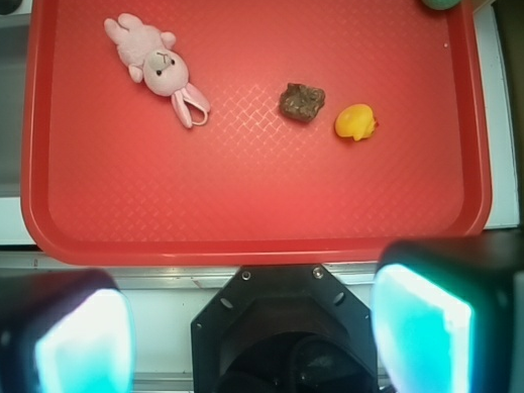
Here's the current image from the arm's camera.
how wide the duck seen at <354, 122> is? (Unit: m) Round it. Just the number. 0.03
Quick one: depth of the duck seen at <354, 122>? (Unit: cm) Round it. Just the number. 28
